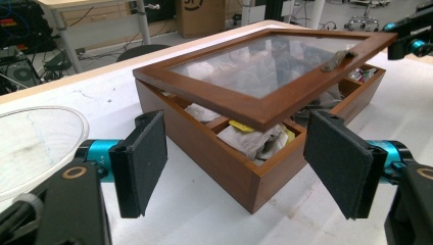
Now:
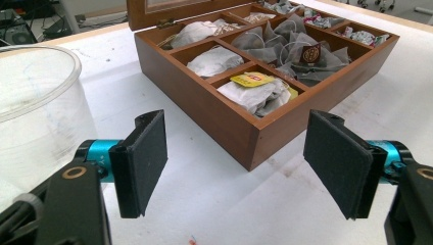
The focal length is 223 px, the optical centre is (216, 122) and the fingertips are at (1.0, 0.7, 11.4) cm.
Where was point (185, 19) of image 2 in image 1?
[183, 61]
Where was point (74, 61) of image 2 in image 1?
[77, 116]
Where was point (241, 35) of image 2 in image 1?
[237, 74]
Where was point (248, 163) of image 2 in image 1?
[251, 207]
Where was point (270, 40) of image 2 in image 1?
[264, 78]
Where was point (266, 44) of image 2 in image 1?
[261, 82]
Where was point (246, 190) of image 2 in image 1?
[250, 233]
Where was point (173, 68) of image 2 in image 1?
[173, 112]
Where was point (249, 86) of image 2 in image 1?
[247, 130]
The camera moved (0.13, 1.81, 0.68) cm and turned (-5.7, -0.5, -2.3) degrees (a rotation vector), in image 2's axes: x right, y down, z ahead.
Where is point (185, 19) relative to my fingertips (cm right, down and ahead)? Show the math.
Same point in image 1: (183, 61)
Lens distortion: small
Without the rotation = (183, 61) rotated by (5.7, 0.5, 2.3) degrees = (187, 35)
Shift in y = 35 - 19 = 16 px
Pixels from centre = 35 - 122 = -87 px
Depth = (focal length * move down - pixels from centre * move ahead) / shift = (223 * 1.81 - (-87) * 0.68) / 16 = (403.63 - (-59.16)) / 16 = 462.79 / 16 = 28.9 cm
Right of the camera = (x - centre x) * depth / focal length = (185 - 216) * 28.9 / 223 = -4.0 cm
Down from the camera = (y - centre y) * depth / focal length = (19 - 122) * 28.9 / 223 = -13.3 cm
Offset = (right, down, depth) - fingertips = (-4.0, -13.3, 28.9) - (1.0, 0.7, 11.4) = (-5.0, -14.0, 17.5) cm
Between the fingers? no
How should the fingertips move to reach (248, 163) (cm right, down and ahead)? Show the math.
Same point in image 1: (251, 207)
Lens distortion: small
Without the rotation = (251, 207) rotated by (5.7, 0.5, 2.3) degrees = (249, 184)
Shift in y = 184 - 163 = 21 px
Pixels from centre = 184 - 122 = 62 px
Depth = (focal length * move down - pixels from centre * move ahead) / shift = (223 * 1.81 - 62 * 0.68) / 21 = (403.63 - 42.16) / 21 = 361.47 / 21 = 17.2 cm
Right of the camera = (x - centre x) * depth / focal length = (248 - 216) * 17.2 / 223 = 2.5 cm
Down from the camera = (y - centre y) * depth / focal length = (163 - 122) * 17.2 / 223 = 3.2 cm
Offset = (right, down, depth) - fingertips = (2.5, 3.2, 17.2) - (1.0, 0.7, 11.4) = (1.5, 2.5, 5.8) cm
Between the fingers? no
